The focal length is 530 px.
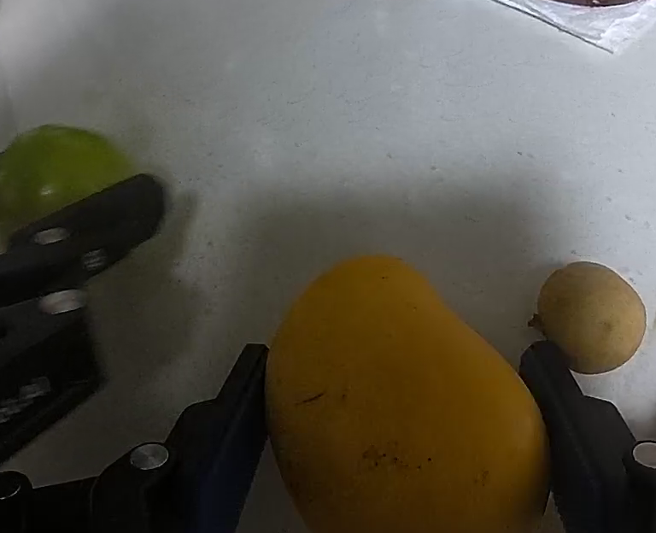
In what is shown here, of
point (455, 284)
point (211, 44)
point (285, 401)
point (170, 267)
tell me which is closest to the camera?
point (285, 401)

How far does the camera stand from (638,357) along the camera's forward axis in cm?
11.7

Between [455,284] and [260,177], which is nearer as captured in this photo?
[455,284]

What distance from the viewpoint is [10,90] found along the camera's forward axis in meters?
0.277

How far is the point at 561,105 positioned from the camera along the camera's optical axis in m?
0.167

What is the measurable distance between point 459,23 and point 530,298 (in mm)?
134

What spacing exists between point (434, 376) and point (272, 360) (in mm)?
35

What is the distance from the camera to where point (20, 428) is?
0.075 m

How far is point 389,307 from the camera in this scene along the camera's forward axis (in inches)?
4.05

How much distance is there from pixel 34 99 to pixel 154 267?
0.171 meters

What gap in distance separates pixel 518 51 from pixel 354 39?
0.233 feet

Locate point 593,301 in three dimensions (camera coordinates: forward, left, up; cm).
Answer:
(10.7, -5.9, -0.9)

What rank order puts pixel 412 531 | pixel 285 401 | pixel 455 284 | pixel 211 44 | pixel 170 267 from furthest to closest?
1. pixel 211 44
2. pixel 170 267
3. pixel 455 284
4. pixel 285 401
5. pixel 412 531

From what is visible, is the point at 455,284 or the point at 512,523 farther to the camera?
the point at 455,284

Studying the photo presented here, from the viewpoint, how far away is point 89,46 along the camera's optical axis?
27.5 centimetres

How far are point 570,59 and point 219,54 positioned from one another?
158 mm

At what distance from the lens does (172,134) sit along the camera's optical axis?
206 mm

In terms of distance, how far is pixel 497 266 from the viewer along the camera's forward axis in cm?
14.2

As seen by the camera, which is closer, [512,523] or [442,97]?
[512,523]

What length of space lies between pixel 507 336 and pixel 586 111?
9.1cm

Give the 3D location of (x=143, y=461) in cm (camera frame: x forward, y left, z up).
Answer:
(7.8, 3.1, -3.2)

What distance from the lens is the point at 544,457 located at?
0.083 m

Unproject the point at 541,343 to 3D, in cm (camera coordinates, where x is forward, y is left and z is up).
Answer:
(10.5, -4.5, -1.7)
